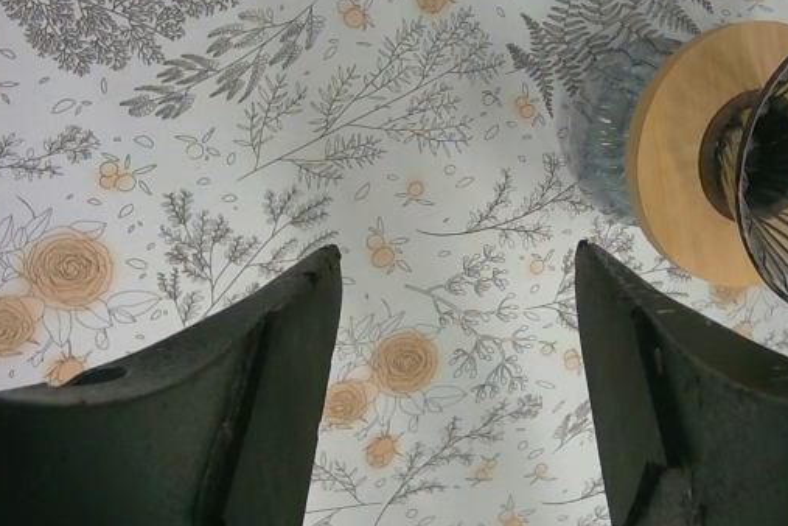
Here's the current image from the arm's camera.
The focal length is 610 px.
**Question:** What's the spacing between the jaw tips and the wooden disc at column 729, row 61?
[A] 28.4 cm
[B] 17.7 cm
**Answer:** [B]

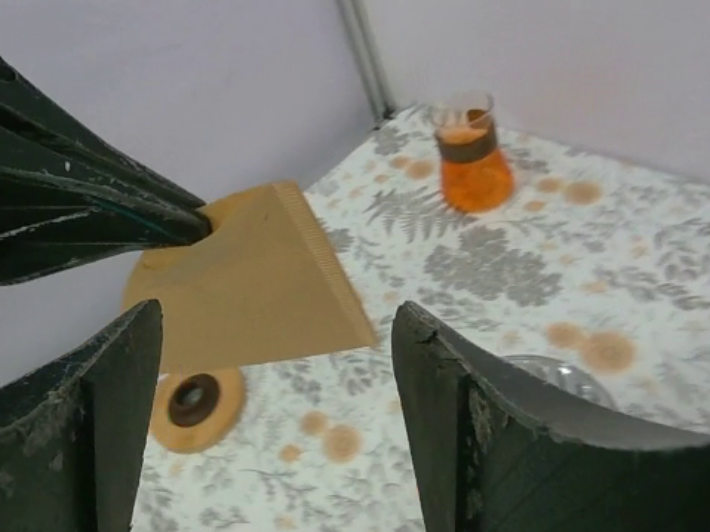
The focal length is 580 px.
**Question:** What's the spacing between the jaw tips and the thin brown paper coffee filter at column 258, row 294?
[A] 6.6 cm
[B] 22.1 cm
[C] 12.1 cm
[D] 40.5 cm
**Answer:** [A]

